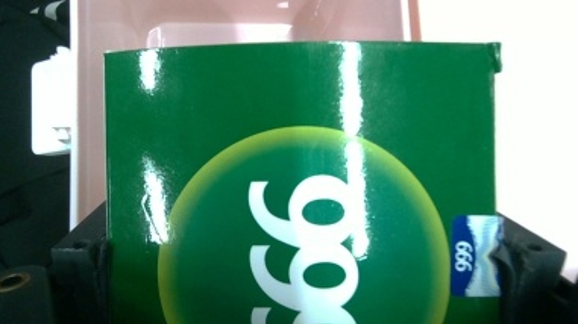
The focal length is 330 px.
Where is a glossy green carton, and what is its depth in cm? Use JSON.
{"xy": [302, 188], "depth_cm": 6.5}
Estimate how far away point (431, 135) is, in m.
0.065
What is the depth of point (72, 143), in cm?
13.5
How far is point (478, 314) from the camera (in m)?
0.067
